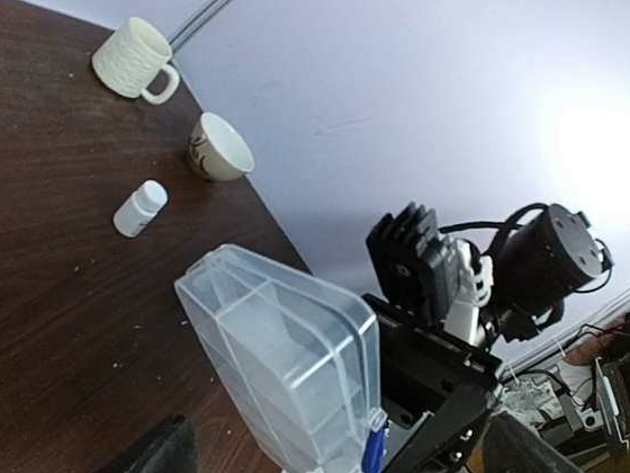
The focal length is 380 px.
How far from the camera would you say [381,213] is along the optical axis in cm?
72.2

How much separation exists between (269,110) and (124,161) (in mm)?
389

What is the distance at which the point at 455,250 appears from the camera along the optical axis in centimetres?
15.5

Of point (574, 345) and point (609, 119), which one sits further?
point (574, 345)

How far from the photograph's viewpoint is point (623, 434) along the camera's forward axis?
43.8 centimetres

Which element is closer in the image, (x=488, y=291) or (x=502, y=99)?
(x=488, y=291)

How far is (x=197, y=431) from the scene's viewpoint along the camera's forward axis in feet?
0.967

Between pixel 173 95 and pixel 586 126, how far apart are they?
0.792 metres

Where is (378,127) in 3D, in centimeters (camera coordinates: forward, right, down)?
(69.8, 12.0, -20.8)

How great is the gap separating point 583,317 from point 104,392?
82.5 centimetres

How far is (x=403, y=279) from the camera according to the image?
0.162 meters

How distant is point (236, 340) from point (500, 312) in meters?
0.195

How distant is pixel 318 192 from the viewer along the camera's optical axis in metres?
0.748

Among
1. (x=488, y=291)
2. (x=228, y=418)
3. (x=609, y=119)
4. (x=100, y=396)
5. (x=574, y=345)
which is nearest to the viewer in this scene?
(x=488, y=291)

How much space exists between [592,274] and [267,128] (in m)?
0.675

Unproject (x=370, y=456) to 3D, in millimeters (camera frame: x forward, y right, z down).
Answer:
(113, 18, 75)

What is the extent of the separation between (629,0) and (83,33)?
1.044 meters

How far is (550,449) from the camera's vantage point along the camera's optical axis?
6.5 cm

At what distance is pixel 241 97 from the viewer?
29.82 inches

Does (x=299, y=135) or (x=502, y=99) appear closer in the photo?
(x=502, y=99)

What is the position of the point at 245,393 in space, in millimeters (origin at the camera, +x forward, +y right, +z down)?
(112, -23, 50)

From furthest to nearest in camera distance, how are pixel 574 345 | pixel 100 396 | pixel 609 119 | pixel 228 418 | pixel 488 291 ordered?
1. pixel 574 345
2. pixel 609 119
3. pixel 228 418
4. pixel 100 396
5. pixel 488 291

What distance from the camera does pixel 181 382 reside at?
318mm
